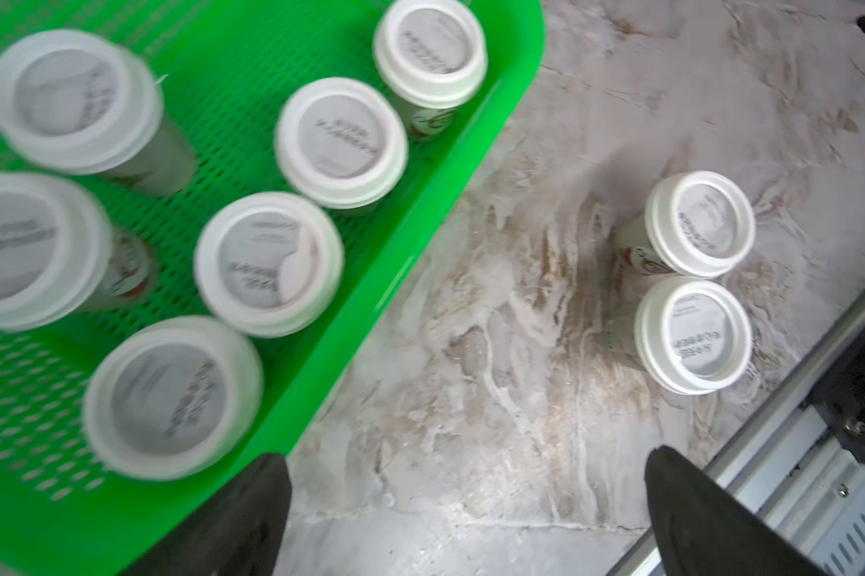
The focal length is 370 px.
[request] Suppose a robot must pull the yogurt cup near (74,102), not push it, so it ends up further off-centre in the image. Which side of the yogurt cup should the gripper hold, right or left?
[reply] left
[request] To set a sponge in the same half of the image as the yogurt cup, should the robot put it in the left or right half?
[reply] left
